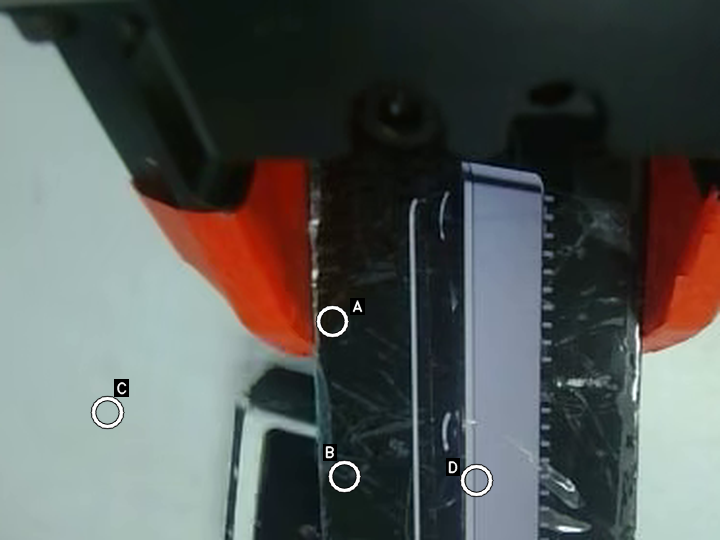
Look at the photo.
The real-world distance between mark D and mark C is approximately 174 mm.
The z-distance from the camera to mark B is 117 mm.
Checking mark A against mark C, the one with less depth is mark A.
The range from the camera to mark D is 112 mm.
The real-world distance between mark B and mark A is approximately 31 mm.
